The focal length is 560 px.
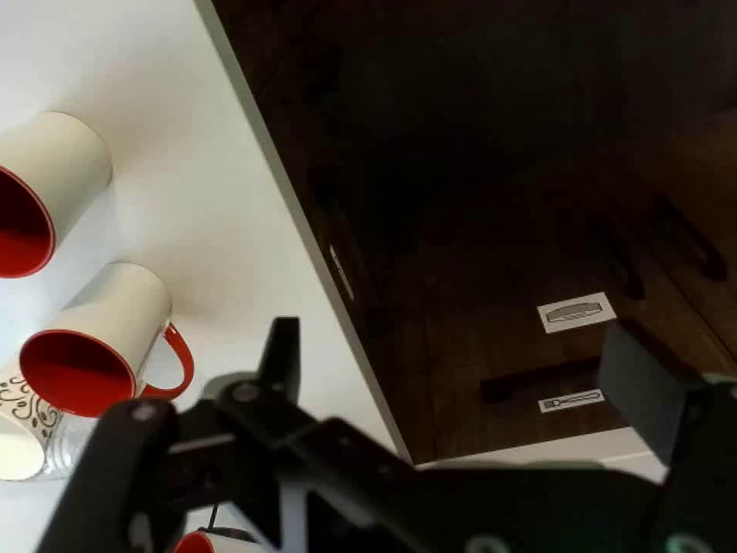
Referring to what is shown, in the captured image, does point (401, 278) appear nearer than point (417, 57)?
Yes

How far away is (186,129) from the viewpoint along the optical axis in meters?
0.431

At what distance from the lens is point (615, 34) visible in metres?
1.215

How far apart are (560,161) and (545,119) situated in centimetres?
10.6

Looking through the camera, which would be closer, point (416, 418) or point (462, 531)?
point (462, 531)

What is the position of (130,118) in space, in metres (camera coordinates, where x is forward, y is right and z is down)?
(0.427, -0.184, -0.122)

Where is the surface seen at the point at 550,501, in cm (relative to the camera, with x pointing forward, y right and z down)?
(9.0, 2.8, 3.5)

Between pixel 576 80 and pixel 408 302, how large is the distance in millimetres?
671

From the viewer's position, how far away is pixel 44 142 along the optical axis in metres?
0.382

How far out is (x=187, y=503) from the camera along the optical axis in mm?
112

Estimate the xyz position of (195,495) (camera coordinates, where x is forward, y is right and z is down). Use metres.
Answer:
(0.112, -0.035, 0.044)

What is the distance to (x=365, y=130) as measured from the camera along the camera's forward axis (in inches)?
51.92

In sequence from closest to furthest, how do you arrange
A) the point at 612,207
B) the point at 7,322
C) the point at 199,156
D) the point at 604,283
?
the point at 199,156
the point at 7,322
the point at 604,283
the point at 612,207

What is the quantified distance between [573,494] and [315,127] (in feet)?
2.005

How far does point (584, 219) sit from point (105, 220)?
2.804ft

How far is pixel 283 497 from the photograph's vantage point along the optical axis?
0.314 feet

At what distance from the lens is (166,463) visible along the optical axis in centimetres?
10.2

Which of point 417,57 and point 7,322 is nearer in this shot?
point 7,322

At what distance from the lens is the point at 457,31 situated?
1.216 meters

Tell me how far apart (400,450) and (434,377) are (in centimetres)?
17.8

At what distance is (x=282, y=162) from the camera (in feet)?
1.685

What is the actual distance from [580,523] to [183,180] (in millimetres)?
427

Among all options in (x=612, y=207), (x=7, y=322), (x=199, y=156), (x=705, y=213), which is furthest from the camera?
(x=612, y=207)
